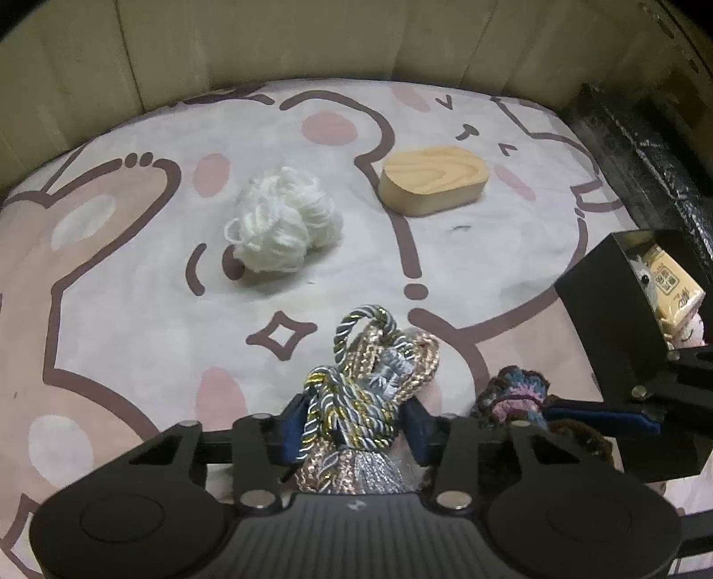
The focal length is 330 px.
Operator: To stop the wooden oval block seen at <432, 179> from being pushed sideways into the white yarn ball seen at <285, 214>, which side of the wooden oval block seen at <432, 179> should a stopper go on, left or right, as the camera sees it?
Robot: left
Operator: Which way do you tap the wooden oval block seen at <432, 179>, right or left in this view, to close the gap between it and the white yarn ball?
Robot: left
